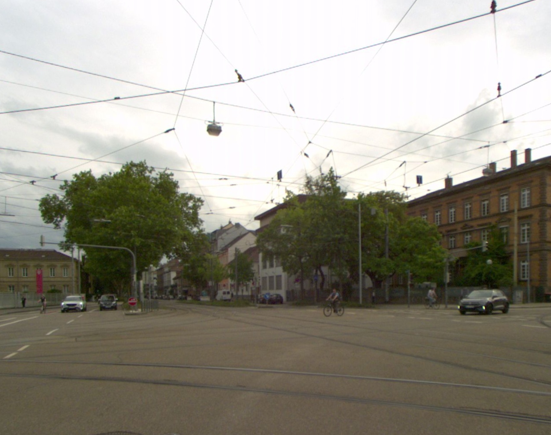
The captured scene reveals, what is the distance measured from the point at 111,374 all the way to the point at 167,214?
39123mm

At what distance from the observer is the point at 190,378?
733 centimetres

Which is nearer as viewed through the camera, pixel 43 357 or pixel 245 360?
pixel 245 360

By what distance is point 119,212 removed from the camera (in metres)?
40.8

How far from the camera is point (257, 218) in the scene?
246 feet

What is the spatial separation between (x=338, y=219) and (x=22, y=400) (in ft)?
117

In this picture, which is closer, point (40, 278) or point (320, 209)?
point (320, 209)

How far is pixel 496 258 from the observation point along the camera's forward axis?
1885 inches

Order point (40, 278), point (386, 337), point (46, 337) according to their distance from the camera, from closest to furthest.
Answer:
point (386, 337)
point (46, 337)
point (40, 278)

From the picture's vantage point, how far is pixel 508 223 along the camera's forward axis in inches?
1951

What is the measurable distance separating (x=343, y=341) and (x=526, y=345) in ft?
15.9

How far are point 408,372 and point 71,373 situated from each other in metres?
6.72

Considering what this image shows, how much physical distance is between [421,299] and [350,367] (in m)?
36.2

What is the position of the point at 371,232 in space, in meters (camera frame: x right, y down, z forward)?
(11.87, 2.03, 50.06)

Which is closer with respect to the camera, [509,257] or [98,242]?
[98,242]

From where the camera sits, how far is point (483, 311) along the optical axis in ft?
80.2

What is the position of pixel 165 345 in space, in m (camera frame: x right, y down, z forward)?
(-3.39, 3.97, 11.99)

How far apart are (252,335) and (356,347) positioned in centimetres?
542

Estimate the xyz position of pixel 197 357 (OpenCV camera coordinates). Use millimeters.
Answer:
(-1986, 3543, 9782)

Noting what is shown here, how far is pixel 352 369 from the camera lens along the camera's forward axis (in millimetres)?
7243

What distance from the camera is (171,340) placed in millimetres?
13201

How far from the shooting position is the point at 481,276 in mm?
48389

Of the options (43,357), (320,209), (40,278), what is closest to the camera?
(43,357)
